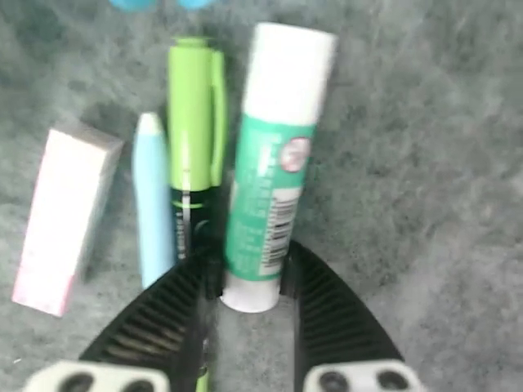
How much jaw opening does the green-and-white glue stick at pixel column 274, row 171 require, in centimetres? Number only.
2.1
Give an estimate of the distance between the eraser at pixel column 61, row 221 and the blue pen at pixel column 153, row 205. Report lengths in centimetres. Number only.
2.6
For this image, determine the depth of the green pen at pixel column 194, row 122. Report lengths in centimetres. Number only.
10.2
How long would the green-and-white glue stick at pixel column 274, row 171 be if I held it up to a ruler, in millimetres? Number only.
85
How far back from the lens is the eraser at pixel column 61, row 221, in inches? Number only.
4.3
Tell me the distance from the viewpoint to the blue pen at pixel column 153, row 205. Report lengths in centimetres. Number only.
11.1
